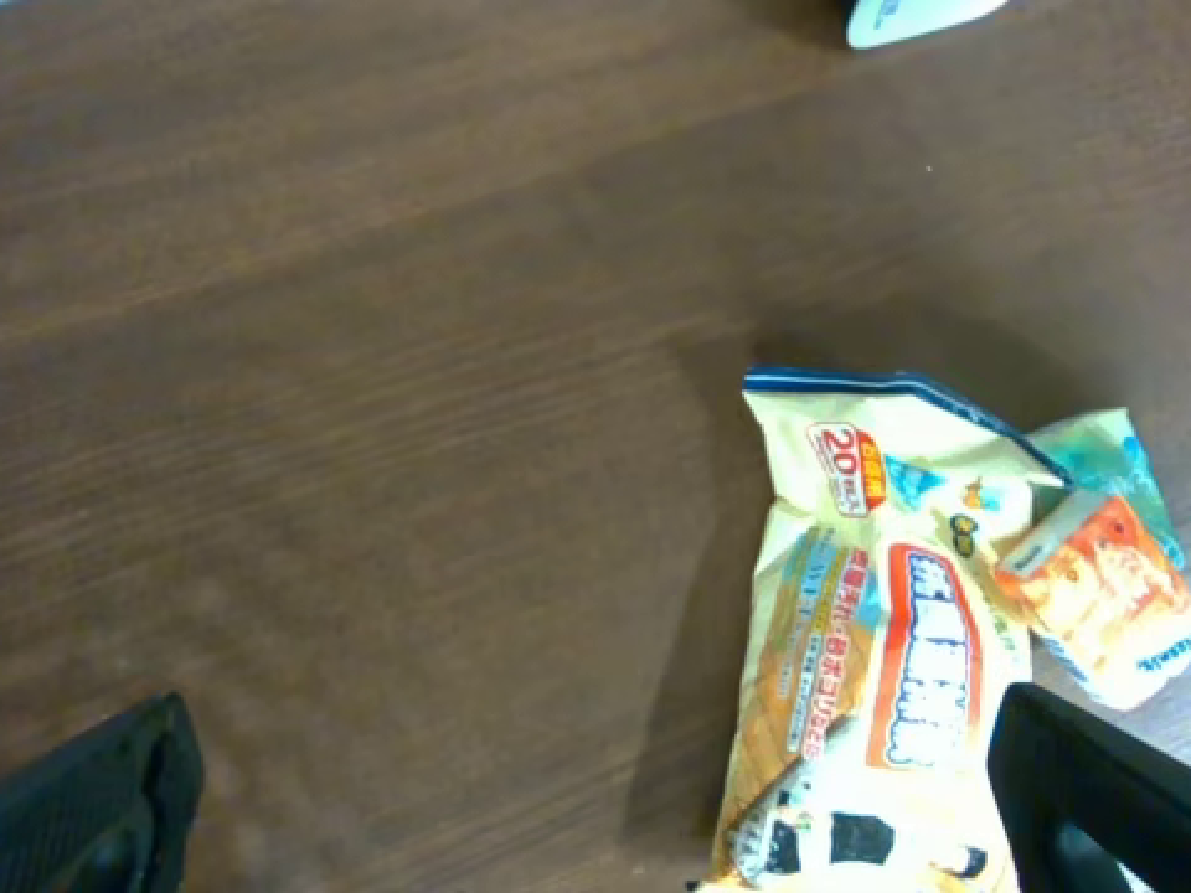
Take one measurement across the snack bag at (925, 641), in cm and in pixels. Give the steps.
True size: about 10.7 cm
Opposite edges: (753, 628), (1025, 649)
Size in the image = sqrt((1025 - 753)^2 + (649 - 628)^2) = 273 px
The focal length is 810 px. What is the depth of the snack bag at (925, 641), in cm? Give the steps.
Depth = focal length * true size / size in the image = 810 * 10.7 / 273 = 31.7 cm
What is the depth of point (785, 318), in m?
0.363
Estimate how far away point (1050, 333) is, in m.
0.371
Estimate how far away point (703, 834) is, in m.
0.337
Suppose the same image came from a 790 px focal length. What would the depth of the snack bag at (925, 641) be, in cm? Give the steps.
Depth = focal length * true size / size in the image = 790 * 10.7 / 273 = 31.0 cm
